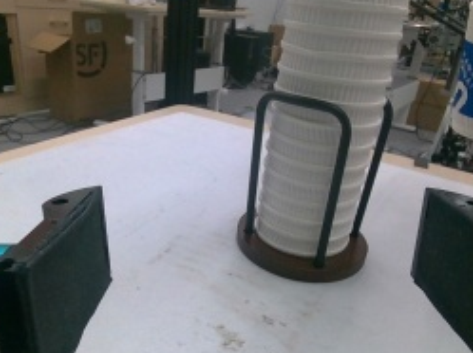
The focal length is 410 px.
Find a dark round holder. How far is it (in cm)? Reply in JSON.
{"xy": [325, 268], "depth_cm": 30.1}
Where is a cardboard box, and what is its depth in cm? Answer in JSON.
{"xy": [88, 55], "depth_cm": 241.5}
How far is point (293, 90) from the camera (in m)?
0.272
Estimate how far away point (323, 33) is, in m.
0.249
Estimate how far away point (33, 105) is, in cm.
271.5
